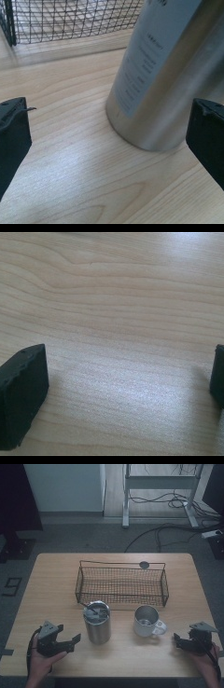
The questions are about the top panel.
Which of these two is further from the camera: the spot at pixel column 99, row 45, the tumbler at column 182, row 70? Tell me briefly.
I'd go with the spot at pixel column 99, row 45.
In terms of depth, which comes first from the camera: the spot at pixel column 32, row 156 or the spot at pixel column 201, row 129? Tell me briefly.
The spot at pixel column 201, row 129 is in front.
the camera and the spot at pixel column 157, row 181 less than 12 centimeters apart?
no
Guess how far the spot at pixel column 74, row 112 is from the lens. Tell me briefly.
Looks like 19.5 centimeters.
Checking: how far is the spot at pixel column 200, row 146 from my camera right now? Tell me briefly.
It's 9.7 centimeters away.
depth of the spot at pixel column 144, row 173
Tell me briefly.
17.6 centimeters, roughly.
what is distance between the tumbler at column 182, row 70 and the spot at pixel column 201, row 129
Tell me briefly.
About 4.4 centimeters apart.
